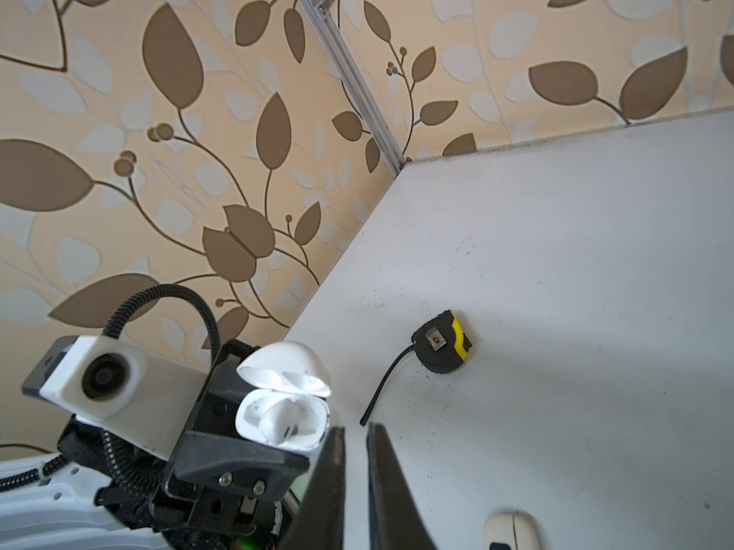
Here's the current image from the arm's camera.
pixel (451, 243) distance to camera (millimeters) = 571
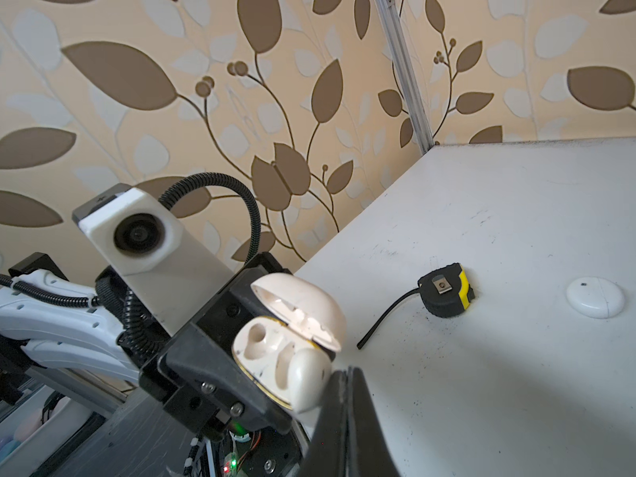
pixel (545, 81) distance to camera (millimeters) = 503
